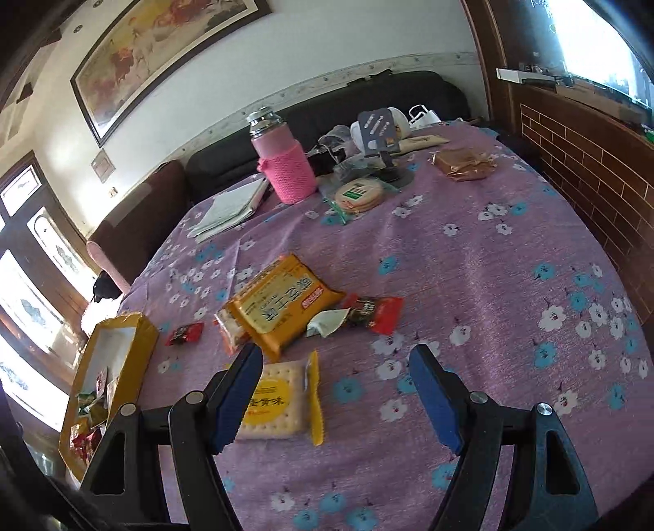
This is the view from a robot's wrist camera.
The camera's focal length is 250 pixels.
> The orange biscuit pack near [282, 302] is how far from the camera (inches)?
Roughly 9.6 inches from the viewpoint.
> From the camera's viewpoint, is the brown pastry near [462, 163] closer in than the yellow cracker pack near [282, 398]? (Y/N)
N
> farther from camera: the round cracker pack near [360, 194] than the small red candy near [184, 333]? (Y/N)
Y
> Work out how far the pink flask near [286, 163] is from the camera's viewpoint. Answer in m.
Close to 0.384 meters.
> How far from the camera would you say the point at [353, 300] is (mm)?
Looks like 237 millimeters.
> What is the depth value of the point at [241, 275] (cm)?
Around 34.7 centimeters.
